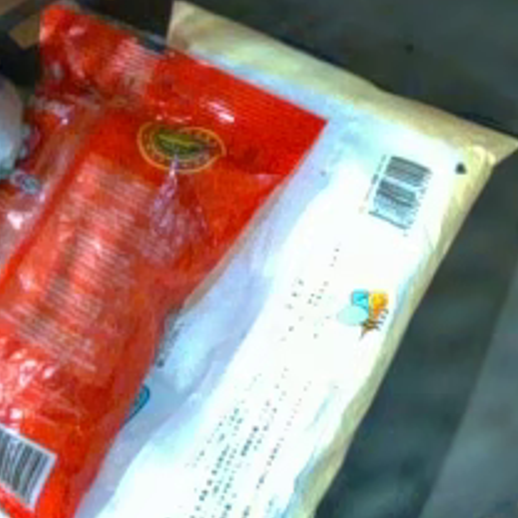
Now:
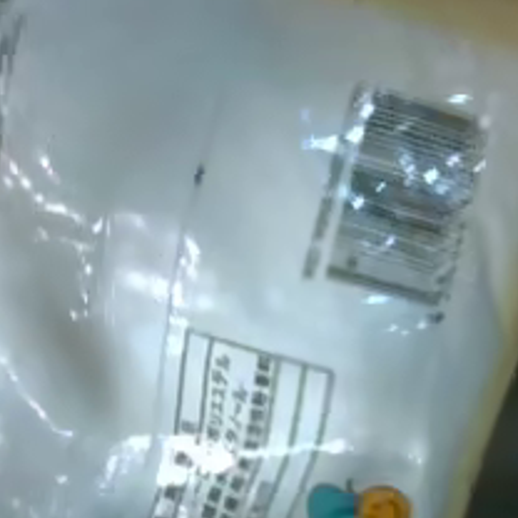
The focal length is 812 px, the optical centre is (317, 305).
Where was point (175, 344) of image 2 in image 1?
[304, 231]
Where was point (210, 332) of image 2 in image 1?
[319, 228]
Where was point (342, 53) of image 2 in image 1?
[384, 137]
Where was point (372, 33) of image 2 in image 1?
[396, 132]
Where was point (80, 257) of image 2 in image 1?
[276, 198]
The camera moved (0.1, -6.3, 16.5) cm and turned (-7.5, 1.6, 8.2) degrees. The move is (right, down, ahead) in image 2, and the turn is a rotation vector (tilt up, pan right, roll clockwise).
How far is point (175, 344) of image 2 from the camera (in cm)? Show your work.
Match in image 1: (304, 231)
Lens distortion: small
Corrected for the turn = (304, 231) rotated by (7.5, -1.6, -8.2) degrees = (262, 126)
Parallax in y = 126 - 344 = -218 px
Pixels from centre = 126 - 305 = -179 px
Depth = (focal length * move down - pixels from centre * move ahead) / parallax = (812 * (-6.3) - (-179) * 16.5) / (-218) = (-5115.6 - (-2953.5)) / (-218) = -2162.1 / (-218) = 9.9 cm
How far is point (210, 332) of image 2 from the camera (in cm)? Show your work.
Match in image 1: (319, 228)
Lens distortion: small
Corrected for the turn = (319, 228) rotated by (7.5, -1.6, -8.2) degrees = (277, 121)
Parallax in y = 121 - 332 = -211 px
Pixels from centre = 121 - 305 = -184 px
Depth = (focal length * move down - pixels from centre * move ahead) / parallax = (812 * (-6.3) - (-184) * 16.5) / (-211) = (-5115.6 - (-3036)) / (-211) = -2079.6 / (-211) = 9.9 cm
